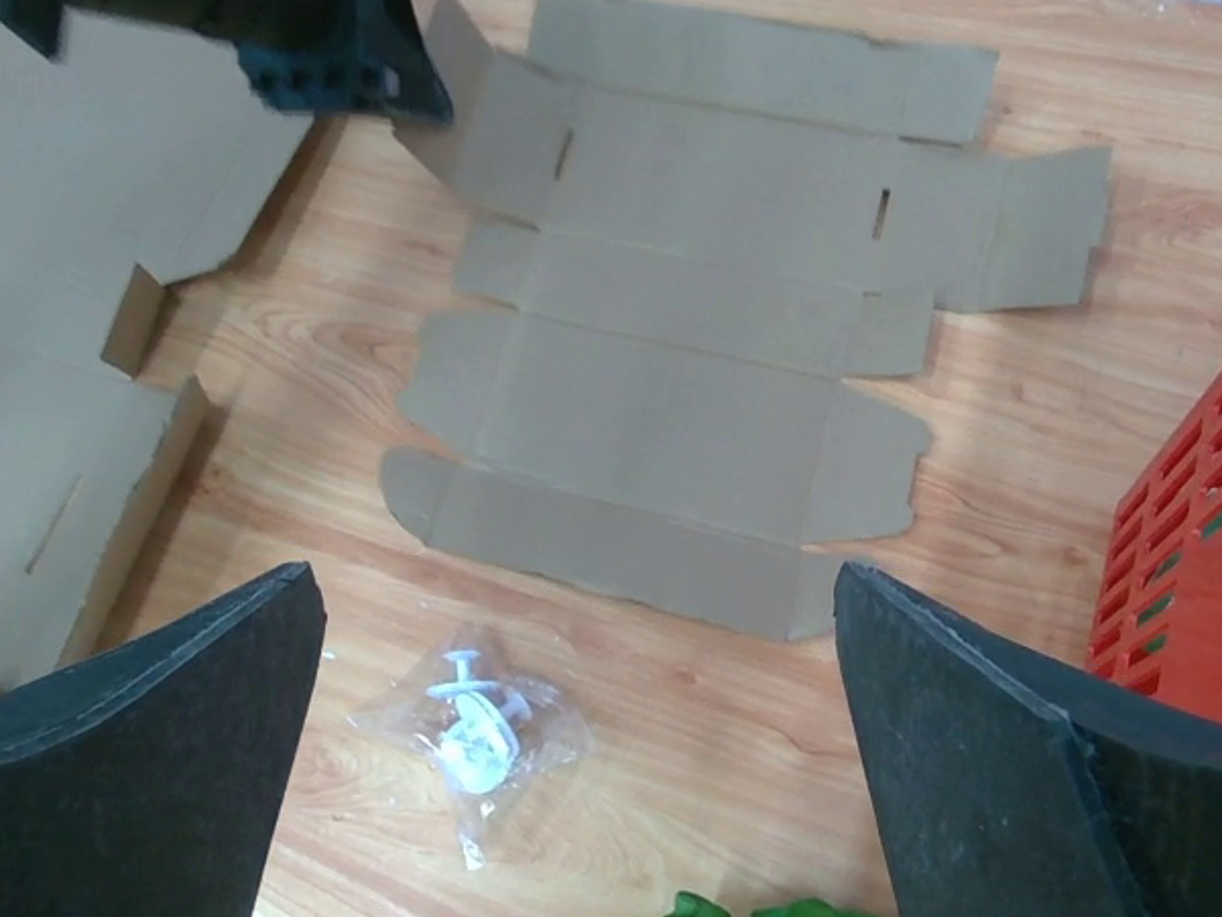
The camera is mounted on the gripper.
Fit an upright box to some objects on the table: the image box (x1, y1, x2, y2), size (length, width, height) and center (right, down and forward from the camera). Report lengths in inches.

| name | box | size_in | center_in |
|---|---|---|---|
| clear plastic bag | [350, 626, 592, 870] | [3.5, 3.2, 1.2] | [-2.6, 4.8, 15.3] |

